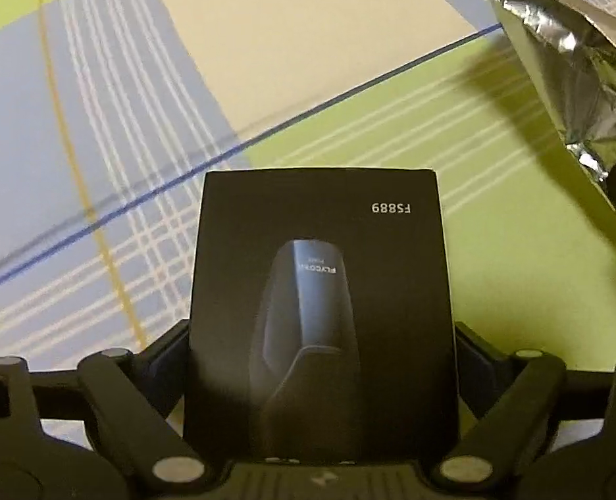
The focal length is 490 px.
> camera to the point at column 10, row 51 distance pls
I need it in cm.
Approx. 24.5 centimeters.
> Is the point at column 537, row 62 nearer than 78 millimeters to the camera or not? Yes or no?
No.
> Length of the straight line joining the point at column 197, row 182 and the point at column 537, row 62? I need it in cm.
Approx. 14.8 centimeters.
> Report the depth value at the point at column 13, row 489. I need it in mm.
Approx. 52 millimeters.
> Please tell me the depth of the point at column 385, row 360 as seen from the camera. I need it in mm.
Approx. 132 millimeters.
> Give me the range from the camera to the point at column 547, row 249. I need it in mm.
Approx. 195 millimeters.
